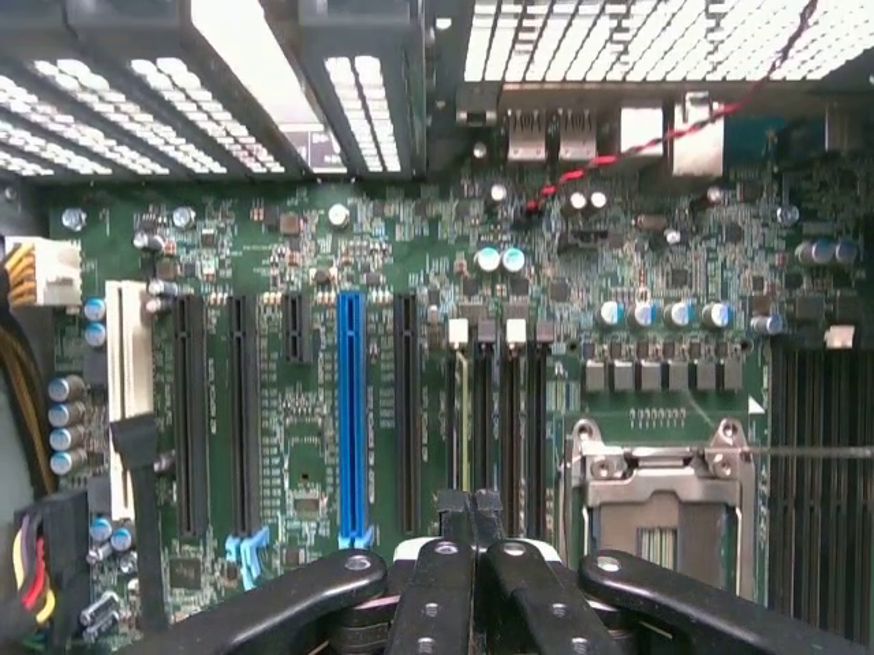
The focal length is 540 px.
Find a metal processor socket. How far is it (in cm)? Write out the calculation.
Position in the image: (675, 505)
Edges: (584, 507), (753, 509)
Apparent size = sqrt((753 - 584)**2 + (509 - 507)**2) = 169 px
True size ~ 6.6 cm
Distance from the camera = focal length * true size / apparent size = 540 * 6.6 / 169 = 21.1 cm
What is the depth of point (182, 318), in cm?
19.5
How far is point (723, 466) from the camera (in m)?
0.202
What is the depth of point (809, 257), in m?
0.199
